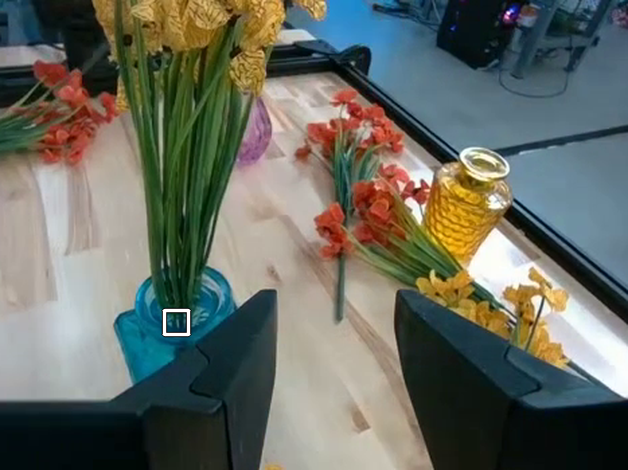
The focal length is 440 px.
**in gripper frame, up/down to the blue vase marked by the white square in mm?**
Down by 57 millimetres.

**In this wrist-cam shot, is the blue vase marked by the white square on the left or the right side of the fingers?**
Left.

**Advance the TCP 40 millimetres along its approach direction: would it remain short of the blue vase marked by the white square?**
Yep.

